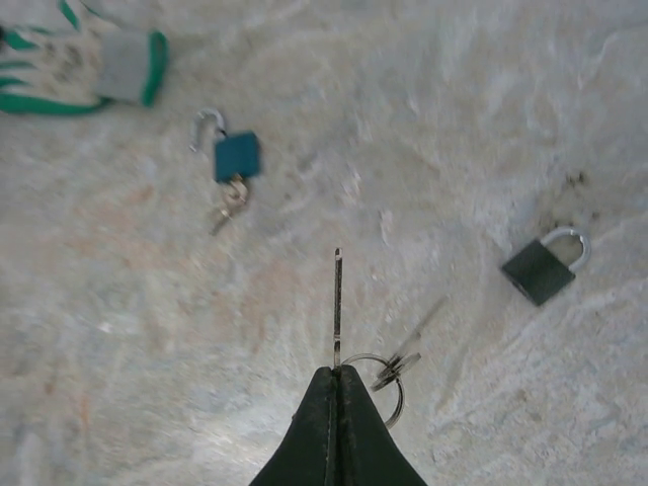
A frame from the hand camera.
If the robot picked up the dark padlock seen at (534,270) and carried it to the green-edged work glove, would that object end up farther from the camera or closer to it than where it started?
A: farther
B: closer
A
Would a person carrying the dark padlock over to the green-edged work glove have to move it toward the right or the left side of the photo?
A: left
B: right
A
Estimate the width of the dark padlock: is it above 7 cm?
A: Yes
B: No
B
Picture-wise, is the dark padlock up or down from the green-edged work glove?
A: down
B: up
A
